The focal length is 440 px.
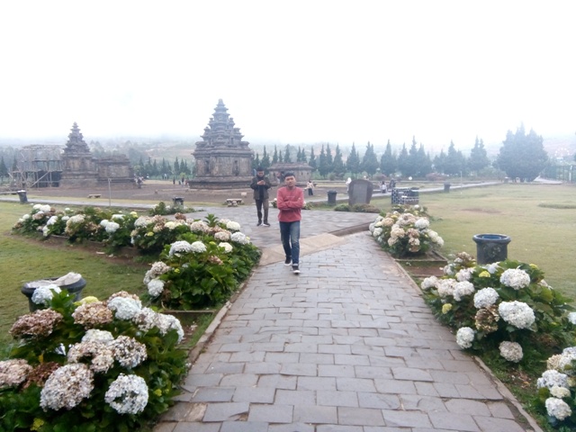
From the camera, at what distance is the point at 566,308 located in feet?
14.8

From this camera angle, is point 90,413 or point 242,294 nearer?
point 90,413

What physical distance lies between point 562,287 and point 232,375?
5.42 meters

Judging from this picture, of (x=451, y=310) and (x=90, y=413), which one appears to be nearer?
(x=90, y=413)

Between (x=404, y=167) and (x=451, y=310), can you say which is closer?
(x=451, y=310)

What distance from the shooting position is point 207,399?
355 centimetres

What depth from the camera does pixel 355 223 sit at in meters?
13.7

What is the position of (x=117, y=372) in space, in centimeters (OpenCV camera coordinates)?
(-125, 115, 321)

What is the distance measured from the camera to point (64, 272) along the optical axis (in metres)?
8.07

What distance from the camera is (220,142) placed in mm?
37062

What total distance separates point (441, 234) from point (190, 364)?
989 centimetres

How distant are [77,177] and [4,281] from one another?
149 ft

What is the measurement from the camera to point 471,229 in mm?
13320

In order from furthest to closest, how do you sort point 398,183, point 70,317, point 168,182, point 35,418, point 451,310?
point 168,182
point 398,183
point 451,310
point 70,317
point 35,418

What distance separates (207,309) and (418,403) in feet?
10.2

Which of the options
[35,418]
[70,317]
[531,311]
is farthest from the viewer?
[531,311]

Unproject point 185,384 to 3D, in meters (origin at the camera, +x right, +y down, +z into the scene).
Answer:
(-0.88, 1.46, 3.78)

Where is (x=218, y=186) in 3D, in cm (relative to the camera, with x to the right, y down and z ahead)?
(-568, -238, 3559)

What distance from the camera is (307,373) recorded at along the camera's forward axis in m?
3.92

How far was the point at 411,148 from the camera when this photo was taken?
69.2 meters

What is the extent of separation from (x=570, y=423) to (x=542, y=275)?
2.04 meters

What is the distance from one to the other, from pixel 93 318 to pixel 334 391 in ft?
6.67

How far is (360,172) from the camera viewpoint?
67.9m
